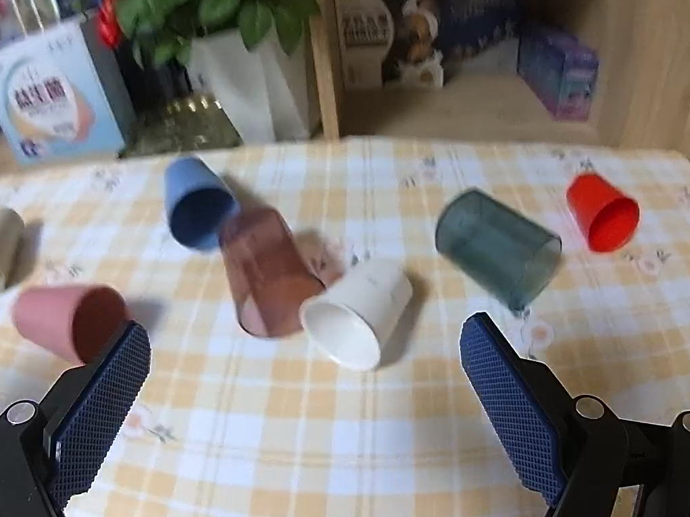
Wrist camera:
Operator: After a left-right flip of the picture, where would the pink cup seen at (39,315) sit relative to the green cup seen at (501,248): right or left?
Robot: Right.
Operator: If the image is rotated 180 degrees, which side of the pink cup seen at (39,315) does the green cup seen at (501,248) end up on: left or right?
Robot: Left.
